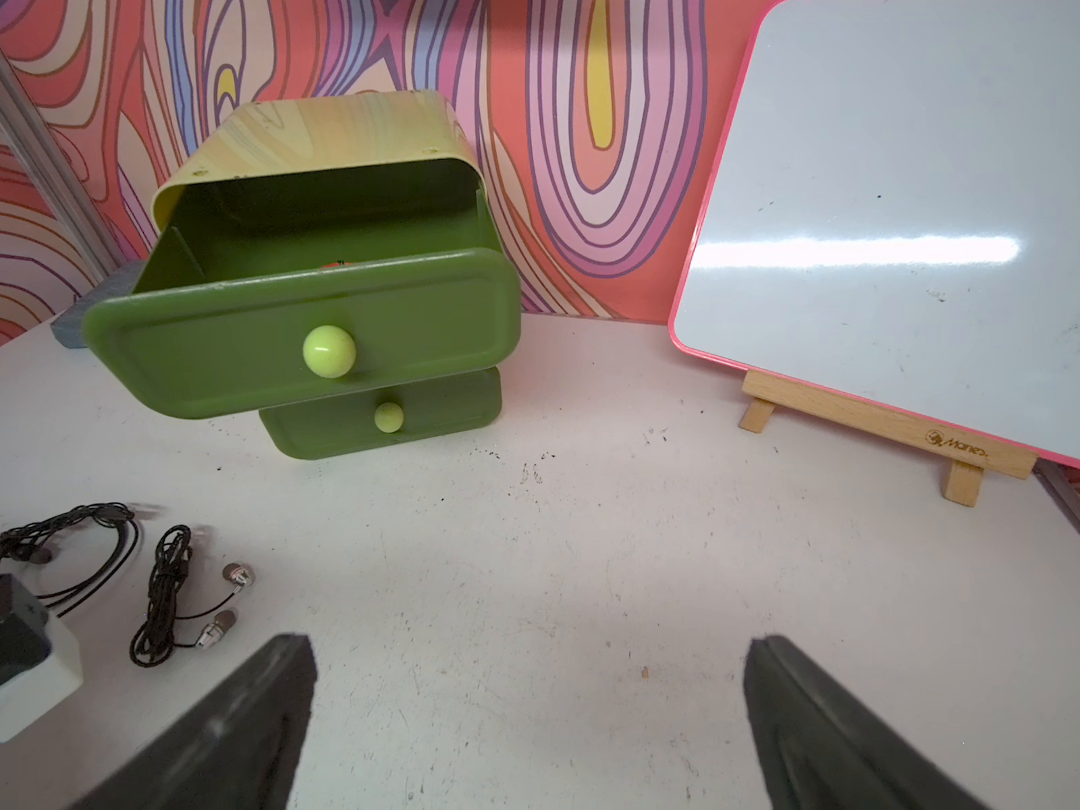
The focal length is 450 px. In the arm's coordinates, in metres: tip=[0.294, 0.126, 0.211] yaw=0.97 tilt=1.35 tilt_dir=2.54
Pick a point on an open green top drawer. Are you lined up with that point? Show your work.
Open green top drawer: at (303, 336)
Going straight down, the gripper lands: below the image
Error right in the image ≈ -0.123 m
Error up in the image ≈ 0.160 m
Image right, in the arm's axes = (cos(yaw), sin(yaw)) = (cos(0.97), sin(0.97)) = (0.565, 0.825)
Image up, in the arm's axes = (-sin(yaw), cos(yaw)) = (-0.825, 0.565)
Move = error right × image right + error up × image up = -0.123 × (0.565, 0.825) + 0.160 × (-0.825, 0.565) = (-0.201, -0.011) m
Goal = tip + move = (0.294, 0.126) + (-0.201, -0.011) = (0.093, 0.115) m
Length of the move = √((-0.201)² + (-0.011)²) = 0.201 m
Lined up (within 0.02 m)? 0.201 ≥ 0.02, so no
